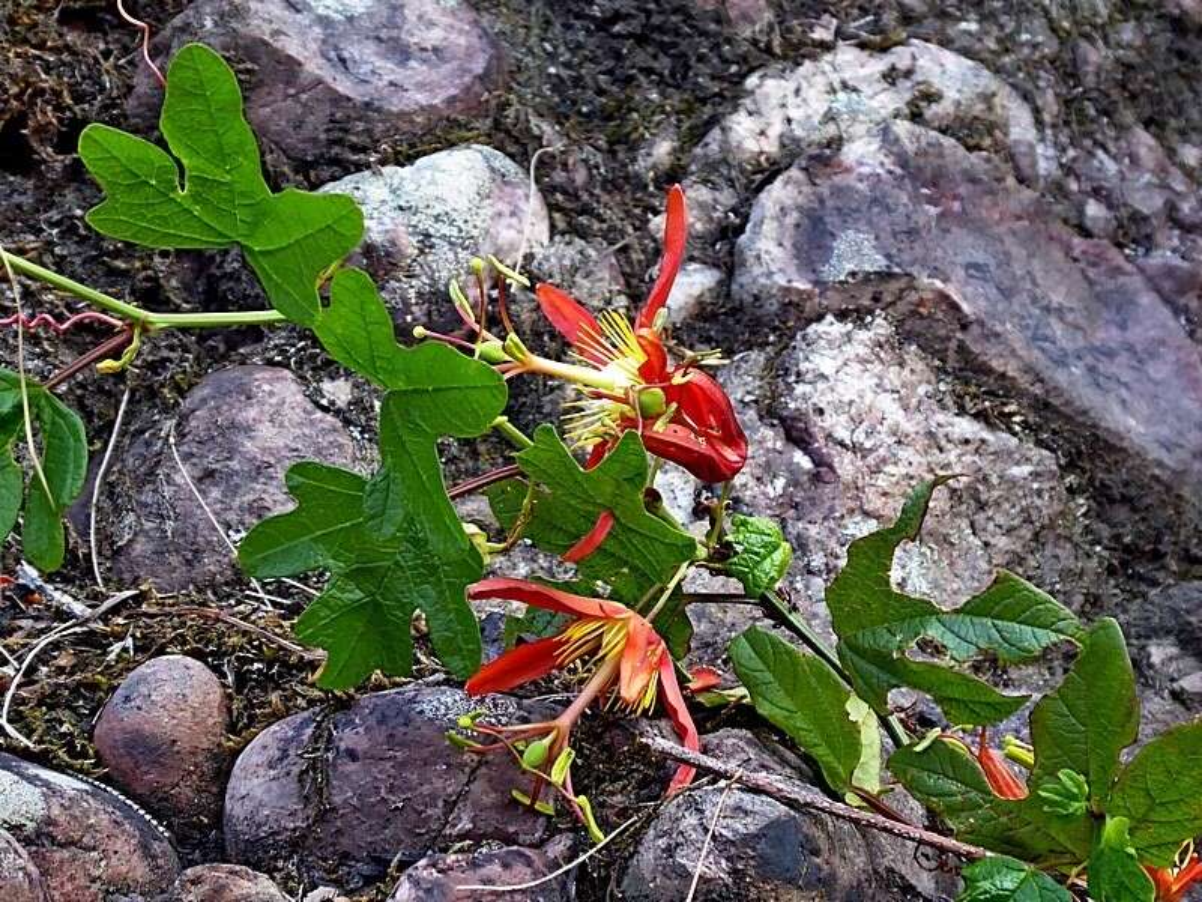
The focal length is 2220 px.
### What distance separates the red petal seen at (x=546, y=597) from the camera?
A) 78.1 centimetres B) 53.5 centimetres
B) 53.5 centimetres

### Of point (x=1047, y=496) and the fallen stick seen at (x=810, y=799), is the latter farther from the camera?
A) No B) Yes
A) No

### The green lobed leaf seen at (x=389, y=529) — depth?
A) 113.7 centimetres B) 53.2 centimetres
B) 53.2 centimetres

